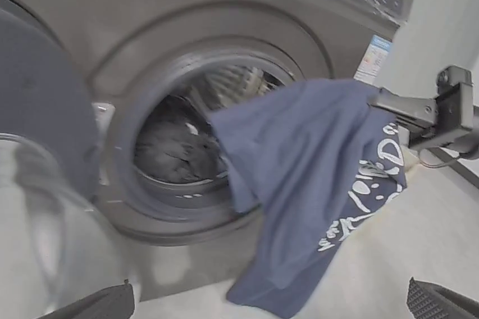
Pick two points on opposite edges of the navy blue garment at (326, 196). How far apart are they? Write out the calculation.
Physical span: about 20.2 cm
Edges: (234, 205), (402, 189)
Span in the image = sqrt((402 - 234)^2 + (205 - 189)^2) = 169 px
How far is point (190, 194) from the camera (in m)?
0.571
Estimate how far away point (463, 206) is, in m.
1.790
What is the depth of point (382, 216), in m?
1.335
